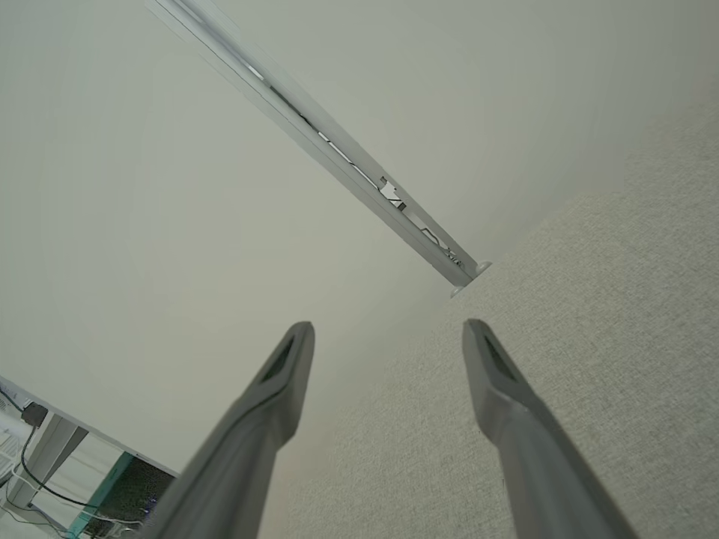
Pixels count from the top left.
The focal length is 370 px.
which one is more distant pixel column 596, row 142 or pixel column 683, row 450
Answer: Pixel column 596, row 142.
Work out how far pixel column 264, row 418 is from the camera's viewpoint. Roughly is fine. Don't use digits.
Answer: Eight centimetres.
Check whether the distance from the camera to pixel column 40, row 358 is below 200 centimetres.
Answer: Yes.
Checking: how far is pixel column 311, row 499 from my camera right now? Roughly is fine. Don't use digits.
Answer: Thirty-seven centimetres.
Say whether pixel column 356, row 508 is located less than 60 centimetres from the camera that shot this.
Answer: Yes.
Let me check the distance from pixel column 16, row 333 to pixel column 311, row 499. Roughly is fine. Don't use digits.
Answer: Eighty-nine centimetres.
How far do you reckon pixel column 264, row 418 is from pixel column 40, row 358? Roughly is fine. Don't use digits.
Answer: One hundred eleven centimetres.
